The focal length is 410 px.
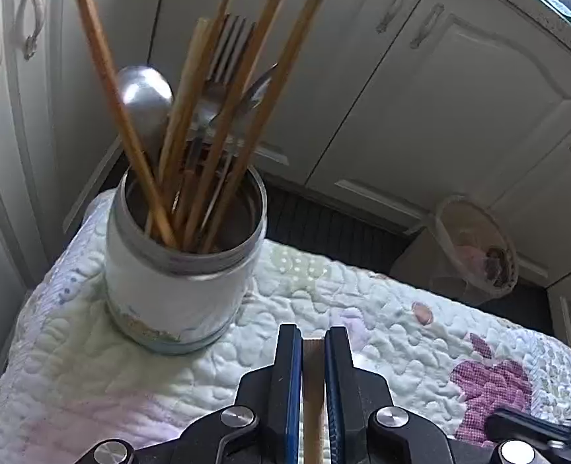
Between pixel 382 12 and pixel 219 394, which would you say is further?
pixel 382 12

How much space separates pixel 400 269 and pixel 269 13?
2.946 feet

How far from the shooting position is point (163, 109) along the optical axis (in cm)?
21.8

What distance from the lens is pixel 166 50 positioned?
79.5 cm

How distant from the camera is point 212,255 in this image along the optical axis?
0.202 metres

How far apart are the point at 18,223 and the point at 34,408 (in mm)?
366

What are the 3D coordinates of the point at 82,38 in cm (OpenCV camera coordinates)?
(-28.7, -27.1, 47.3)

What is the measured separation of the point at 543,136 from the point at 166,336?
0.887 metres

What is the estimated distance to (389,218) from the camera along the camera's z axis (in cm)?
107.0

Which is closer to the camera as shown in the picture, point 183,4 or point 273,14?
point 273,14

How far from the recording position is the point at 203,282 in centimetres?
20.9

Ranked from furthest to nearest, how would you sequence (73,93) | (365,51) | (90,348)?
(365,51), (73,93), (90,348)

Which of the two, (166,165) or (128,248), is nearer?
(128,248)

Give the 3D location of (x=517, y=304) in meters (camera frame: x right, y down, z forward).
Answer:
(0.724, 0.225, 1.116)

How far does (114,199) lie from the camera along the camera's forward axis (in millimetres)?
204

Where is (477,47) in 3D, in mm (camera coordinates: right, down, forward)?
(361, -357, 659)

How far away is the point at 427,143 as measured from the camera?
0.872 m

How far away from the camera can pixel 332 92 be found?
821mm

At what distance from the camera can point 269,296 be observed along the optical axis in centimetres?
33.9

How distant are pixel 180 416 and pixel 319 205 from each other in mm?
894

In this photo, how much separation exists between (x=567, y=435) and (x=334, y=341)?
0.173 m

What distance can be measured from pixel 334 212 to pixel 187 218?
89.3 centimetres

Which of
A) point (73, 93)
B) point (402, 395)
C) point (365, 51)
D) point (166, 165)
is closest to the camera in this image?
point (166, 165)
